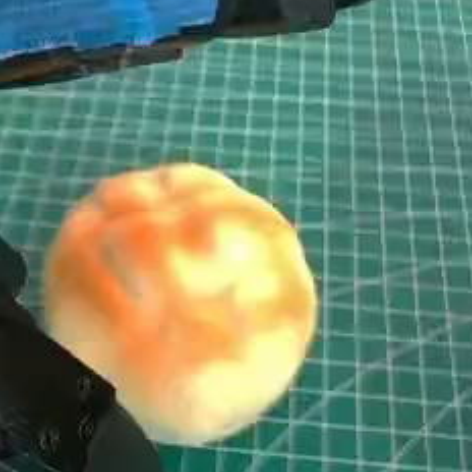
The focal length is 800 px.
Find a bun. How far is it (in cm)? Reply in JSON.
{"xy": [180, 300], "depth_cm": 19.5}
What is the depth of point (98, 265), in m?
0.202
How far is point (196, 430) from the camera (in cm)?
19.7
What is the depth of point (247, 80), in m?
0.310
